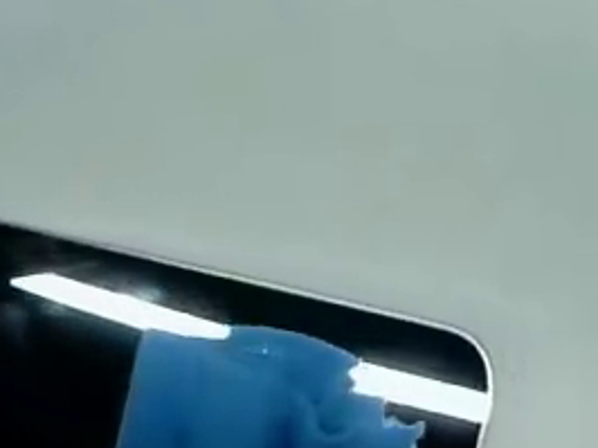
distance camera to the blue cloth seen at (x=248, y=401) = 11 cm
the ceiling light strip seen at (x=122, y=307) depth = 15 cm
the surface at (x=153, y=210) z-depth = 18 cm
